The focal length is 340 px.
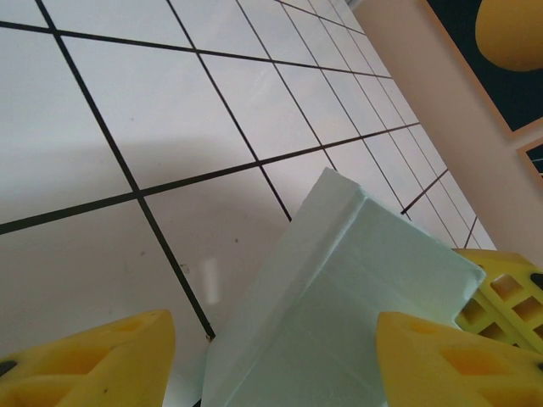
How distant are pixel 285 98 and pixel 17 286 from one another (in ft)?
0.845

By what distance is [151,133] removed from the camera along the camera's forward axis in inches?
7.57

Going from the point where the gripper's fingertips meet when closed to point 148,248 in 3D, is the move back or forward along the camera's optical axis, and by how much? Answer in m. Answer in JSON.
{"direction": "forward", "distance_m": 0.067}

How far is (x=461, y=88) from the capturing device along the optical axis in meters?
0.627

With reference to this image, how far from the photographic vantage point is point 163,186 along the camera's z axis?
182mm

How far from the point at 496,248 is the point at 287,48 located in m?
0.567

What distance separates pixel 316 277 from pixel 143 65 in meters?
0.183

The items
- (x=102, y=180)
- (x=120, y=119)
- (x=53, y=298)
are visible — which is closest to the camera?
(x=53, y=298)

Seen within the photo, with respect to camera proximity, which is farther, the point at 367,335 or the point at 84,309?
the point at 84,309

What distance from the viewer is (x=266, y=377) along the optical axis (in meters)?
0.103

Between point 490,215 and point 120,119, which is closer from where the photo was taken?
point 120,119

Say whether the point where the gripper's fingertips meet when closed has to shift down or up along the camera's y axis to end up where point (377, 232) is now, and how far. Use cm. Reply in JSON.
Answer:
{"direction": "up", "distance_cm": 2.6}

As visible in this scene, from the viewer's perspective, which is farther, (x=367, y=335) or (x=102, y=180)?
(x=102, y=180)

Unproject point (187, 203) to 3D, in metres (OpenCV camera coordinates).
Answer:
(-0.046, -0.001, 0.188)

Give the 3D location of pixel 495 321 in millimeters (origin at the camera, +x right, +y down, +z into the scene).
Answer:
(105, 54, 155)

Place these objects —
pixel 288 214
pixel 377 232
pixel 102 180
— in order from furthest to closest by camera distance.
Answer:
pixel 288 214, pixel 102 180, pixel 377 232

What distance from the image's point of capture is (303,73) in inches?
14.56

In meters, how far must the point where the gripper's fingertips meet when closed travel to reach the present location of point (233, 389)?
0.028

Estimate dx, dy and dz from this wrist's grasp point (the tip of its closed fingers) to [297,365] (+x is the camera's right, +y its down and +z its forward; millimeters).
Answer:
(7, 15, 8)

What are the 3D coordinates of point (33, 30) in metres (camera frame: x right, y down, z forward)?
(-0.121, -0.090, 0.170)

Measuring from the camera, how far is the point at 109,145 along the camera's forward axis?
0.560 ft

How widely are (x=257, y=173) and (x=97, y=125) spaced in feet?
0.352

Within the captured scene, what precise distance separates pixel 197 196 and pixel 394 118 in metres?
0.426

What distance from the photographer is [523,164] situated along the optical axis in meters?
0.598

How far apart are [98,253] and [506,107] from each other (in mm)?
701

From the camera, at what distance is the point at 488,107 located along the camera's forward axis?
0.610m

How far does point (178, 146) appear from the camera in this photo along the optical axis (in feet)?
0.663
